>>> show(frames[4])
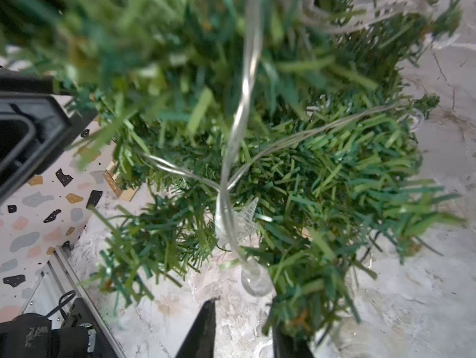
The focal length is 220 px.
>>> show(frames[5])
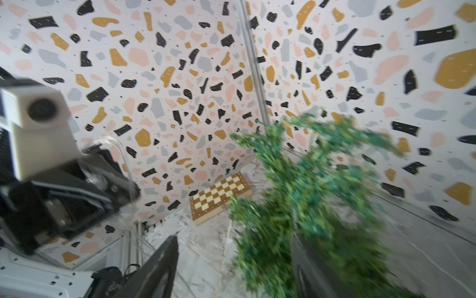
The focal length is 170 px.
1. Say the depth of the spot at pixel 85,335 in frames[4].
420 millimeters.
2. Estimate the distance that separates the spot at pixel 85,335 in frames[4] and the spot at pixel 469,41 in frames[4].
746 millimeters.
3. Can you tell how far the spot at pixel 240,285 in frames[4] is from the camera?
328 millimeters.
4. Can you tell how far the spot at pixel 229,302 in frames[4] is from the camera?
327 millimeters.
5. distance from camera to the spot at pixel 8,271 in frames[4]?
575 millimeters.
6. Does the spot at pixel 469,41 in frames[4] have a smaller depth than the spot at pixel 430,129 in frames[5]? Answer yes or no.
Yes.
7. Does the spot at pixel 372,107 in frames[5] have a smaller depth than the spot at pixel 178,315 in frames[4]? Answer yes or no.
No.
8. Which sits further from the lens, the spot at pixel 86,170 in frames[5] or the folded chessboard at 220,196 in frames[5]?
The folded chessboard at 220,196 in frames[5].
